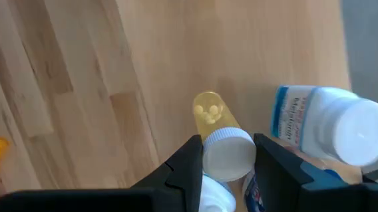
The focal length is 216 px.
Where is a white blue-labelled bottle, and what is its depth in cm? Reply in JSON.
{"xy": [331, 126], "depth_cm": 12.3}
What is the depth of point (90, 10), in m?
0.300
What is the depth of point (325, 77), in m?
0.205
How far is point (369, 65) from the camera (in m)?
1.334
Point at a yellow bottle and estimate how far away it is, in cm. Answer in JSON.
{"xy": [209, 113], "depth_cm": 15.7}
